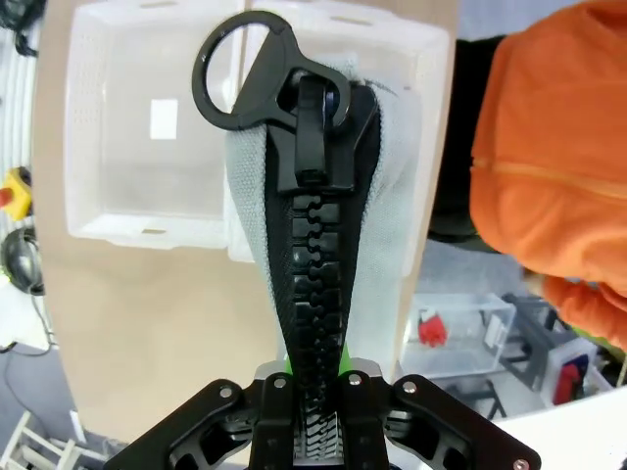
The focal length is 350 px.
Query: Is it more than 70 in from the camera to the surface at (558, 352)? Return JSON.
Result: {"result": false}
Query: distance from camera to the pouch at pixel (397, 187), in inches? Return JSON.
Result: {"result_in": 4.5}
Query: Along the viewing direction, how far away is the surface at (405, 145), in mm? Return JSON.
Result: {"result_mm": 105}
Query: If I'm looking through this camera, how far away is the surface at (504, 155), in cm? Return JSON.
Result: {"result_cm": 41.2}
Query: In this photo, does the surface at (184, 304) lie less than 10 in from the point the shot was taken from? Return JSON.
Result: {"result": false}
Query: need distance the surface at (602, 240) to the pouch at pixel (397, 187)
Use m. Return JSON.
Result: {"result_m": 0.333}
